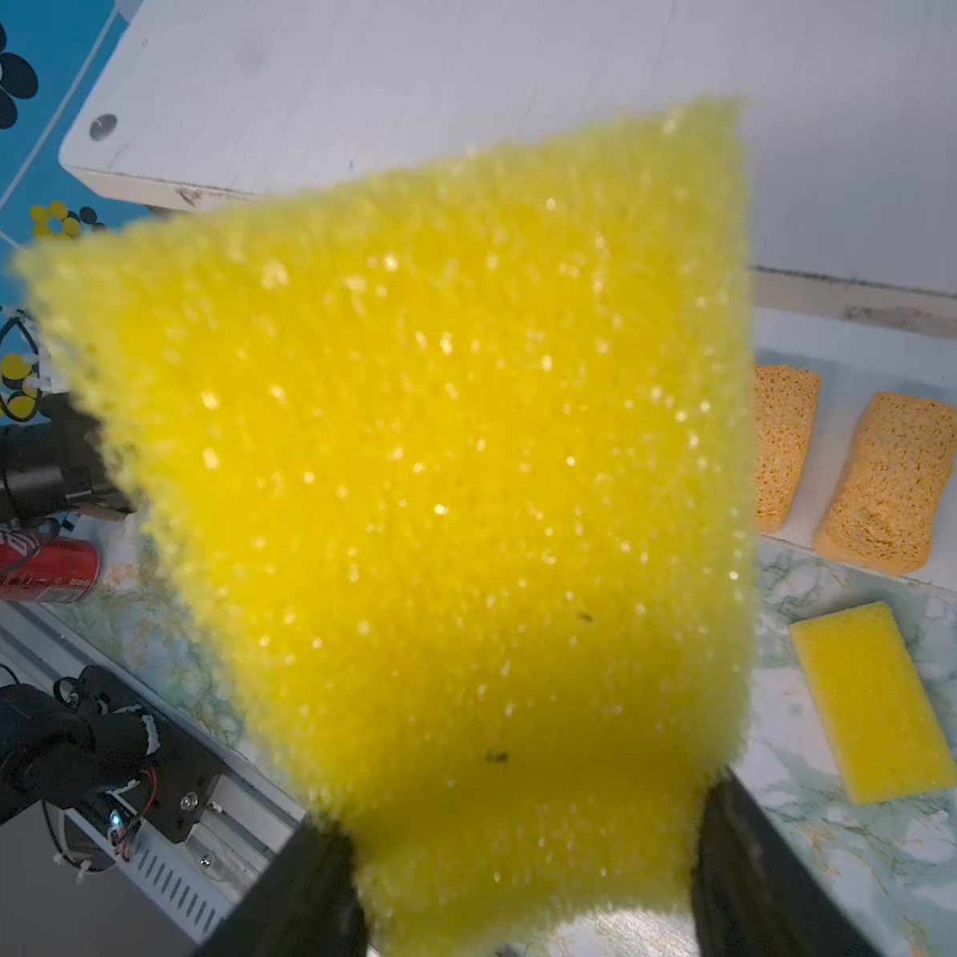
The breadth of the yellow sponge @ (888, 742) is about 0.07 metres.
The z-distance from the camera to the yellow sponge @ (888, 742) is 0.37 metres.
